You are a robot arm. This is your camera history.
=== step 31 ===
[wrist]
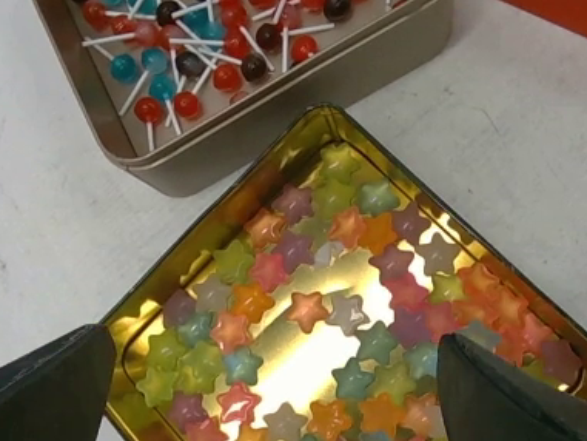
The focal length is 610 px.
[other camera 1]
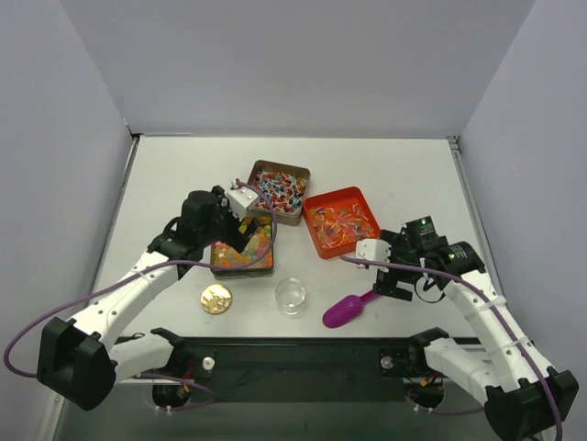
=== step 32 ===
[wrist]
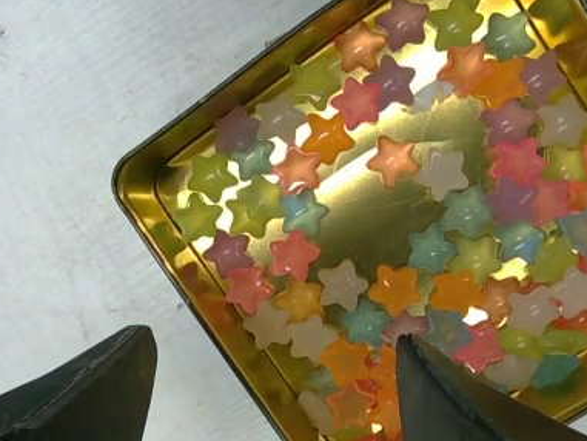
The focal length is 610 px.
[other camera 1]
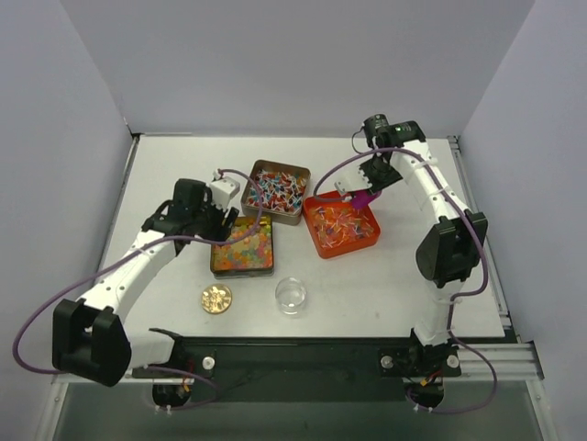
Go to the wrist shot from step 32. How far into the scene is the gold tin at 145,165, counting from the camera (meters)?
0.24 m.
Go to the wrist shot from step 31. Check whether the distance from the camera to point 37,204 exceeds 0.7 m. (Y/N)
N.
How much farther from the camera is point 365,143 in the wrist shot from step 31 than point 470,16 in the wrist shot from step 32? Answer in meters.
0.04 m.
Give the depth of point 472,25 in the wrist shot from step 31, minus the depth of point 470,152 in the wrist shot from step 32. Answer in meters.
0.07 m.
